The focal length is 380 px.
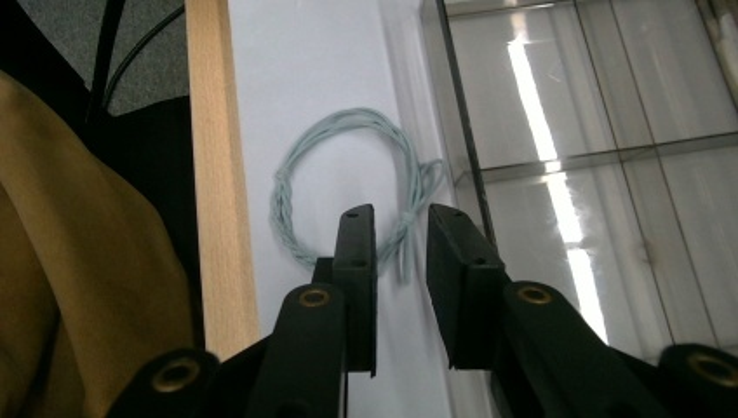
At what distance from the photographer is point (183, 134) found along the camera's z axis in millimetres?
272

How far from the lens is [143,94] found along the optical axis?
81.4 cm

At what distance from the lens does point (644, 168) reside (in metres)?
0.15

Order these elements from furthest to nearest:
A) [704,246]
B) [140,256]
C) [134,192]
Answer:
[134,192], [140,256], [704,246]

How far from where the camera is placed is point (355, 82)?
0.501 ft

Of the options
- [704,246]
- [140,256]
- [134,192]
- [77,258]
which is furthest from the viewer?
[134,192]

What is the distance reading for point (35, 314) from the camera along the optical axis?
0.15 m

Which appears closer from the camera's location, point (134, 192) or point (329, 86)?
point (329, 86)

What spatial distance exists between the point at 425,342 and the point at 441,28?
4.72 inches

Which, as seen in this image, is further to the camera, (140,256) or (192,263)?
(192,263)

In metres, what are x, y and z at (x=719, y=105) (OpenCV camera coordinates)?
(0.143, -0.042, 0.153)

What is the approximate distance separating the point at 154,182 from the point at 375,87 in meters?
0.18

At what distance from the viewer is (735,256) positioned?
0.465ft

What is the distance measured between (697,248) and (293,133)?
6.30 inches

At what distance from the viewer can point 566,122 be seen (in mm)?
151

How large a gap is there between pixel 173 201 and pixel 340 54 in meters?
0.16

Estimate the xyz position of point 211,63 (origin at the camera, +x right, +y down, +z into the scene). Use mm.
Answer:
(-73, -68, 176)

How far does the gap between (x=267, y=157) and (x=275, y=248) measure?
35 mm

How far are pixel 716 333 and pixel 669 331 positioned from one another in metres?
0.02

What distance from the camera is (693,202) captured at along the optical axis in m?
0.15

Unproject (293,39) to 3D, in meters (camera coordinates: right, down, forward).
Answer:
(-0.031, -0.070, 0.156)

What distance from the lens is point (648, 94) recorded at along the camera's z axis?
154 mm

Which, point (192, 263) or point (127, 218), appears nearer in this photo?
point (127, 218)
